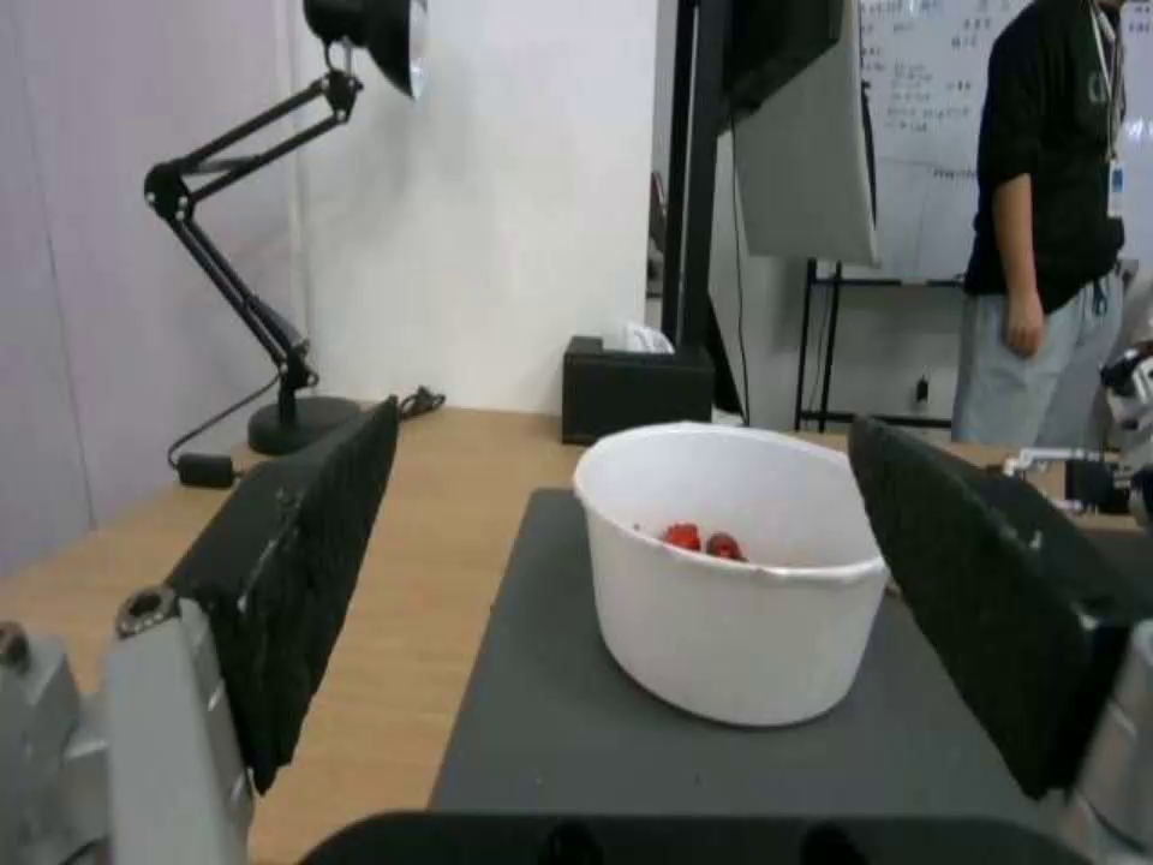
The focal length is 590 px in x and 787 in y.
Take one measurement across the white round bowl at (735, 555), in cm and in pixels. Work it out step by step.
Actual size ≈ 21.8 cm
Edge pixels: (711, 425), (766, 724)
Apparent size = √((766 - 711)² + (724 - 425)²) = 304 px
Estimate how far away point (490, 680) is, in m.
0.412
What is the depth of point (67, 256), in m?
0.929
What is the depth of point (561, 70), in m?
0.832
